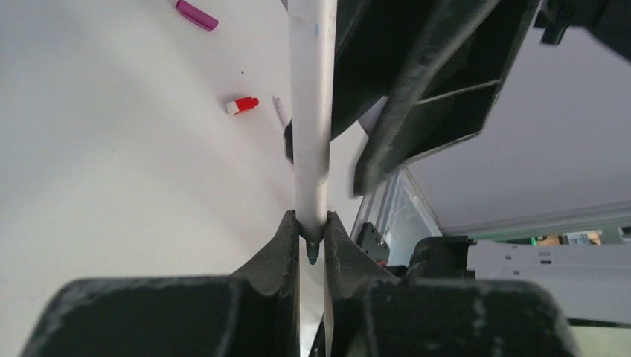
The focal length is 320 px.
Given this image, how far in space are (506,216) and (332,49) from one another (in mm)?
692

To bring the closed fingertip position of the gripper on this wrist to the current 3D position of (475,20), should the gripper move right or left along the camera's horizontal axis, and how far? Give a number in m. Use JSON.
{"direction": "right", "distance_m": 0.050}

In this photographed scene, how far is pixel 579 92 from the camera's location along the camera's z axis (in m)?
0.467

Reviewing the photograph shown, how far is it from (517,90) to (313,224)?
511 mm

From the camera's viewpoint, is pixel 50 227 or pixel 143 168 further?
pixel 143 168

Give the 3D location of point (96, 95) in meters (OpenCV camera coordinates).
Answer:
(-0.162, -0.062, 0.232)

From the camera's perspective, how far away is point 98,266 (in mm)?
208

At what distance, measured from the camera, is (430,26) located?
99mm

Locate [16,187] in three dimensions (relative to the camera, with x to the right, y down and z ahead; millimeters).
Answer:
(-177, 5, 186)

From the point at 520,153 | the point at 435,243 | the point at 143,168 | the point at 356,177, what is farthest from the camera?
the point at 520,153

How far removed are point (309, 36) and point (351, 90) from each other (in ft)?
0.164

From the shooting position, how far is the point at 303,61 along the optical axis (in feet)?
0.276

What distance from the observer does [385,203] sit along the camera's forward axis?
0.543 m

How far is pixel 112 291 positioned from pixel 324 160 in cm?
7.7

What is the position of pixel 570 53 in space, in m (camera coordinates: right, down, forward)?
(0.352, -0.175, 0.439)

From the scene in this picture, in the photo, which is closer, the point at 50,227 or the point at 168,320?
the point at 168,320

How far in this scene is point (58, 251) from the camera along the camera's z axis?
19.4 centimetres

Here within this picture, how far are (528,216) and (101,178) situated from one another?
0.703m

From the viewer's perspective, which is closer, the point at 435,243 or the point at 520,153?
the point at 435,243

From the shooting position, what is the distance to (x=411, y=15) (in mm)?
136

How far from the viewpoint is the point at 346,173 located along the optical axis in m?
0.474

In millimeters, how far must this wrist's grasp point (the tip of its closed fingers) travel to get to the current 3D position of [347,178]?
328

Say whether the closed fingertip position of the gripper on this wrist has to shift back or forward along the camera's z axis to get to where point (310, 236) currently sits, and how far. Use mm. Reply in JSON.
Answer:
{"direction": "back", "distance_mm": 39}

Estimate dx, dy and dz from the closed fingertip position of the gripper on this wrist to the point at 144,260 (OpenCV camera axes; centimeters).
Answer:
(-12.4, 4.1, 8.1)

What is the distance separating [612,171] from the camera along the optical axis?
527 mm

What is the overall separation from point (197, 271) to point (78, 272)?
0.082m

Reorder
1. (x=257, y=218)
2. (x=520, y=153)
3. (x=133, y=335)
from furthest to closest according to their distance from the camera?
(x=520, y=153)
(x=257, y=218)
(x=133, y=335)
